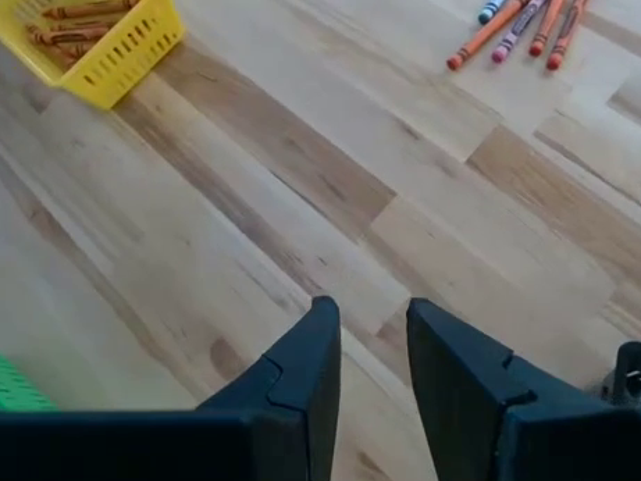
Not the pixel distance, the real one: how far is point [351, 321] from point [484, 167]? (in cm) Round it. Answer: Around 13cm
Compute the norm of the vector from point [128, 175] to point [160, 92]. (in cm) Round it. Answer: Around 7cm
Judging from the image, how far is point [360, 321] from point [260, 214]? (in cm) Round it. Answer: Around 10cm
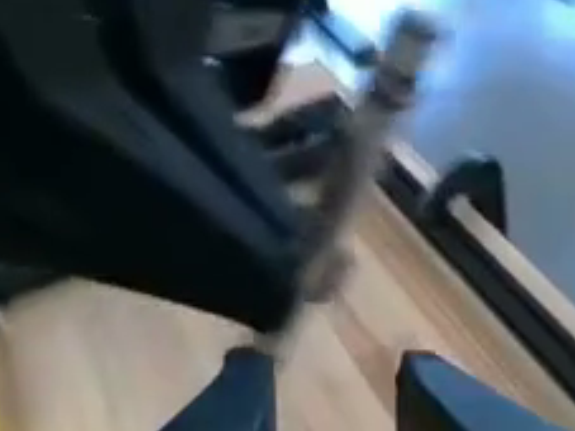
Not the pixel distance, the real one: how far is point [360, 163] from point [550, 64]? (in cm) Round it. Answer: Around 238cm
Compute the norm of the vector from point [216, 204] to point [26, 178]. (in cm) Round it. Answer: Around 4cm
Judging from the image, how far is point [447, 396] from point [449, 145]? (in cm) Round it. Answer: Around 212cm
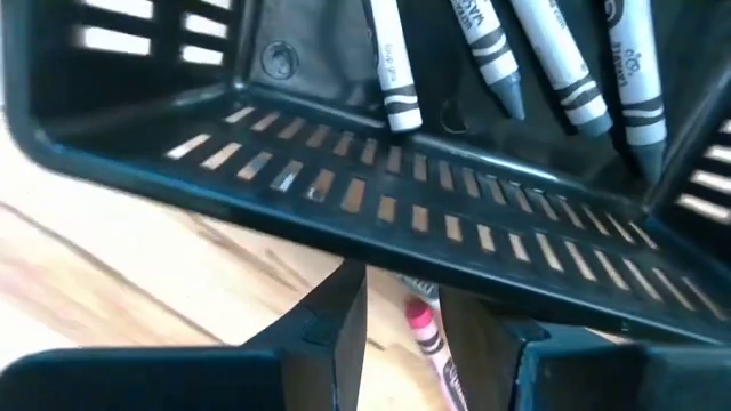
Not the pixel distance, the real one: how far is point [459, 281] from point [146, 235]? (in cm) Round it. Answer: Around 11cm
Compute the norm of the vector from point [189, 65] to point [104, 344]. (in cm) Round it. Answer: Around 12cm
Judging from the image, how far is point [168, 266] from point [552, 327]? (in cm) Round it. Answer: Around 12cm
